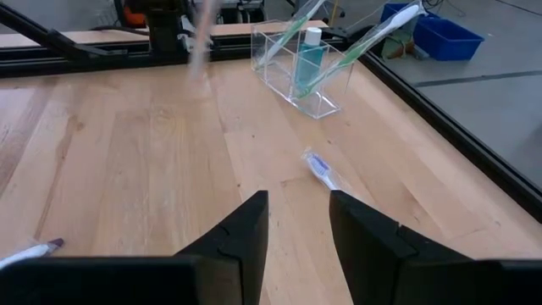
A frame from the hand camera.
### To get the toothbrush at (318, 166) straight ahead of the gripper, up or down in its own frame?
down

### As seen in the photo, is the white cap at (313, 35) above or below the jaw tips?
above

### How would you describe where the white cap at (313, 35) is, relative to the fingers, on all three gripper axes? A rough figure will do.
48 mm right; 78 mm up; 339 mm forward

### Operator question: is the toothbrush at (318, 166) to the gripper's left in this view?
no

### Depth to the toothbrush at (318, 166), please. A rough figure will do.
~314 mm

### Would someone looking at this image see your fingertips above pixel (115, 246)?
yes

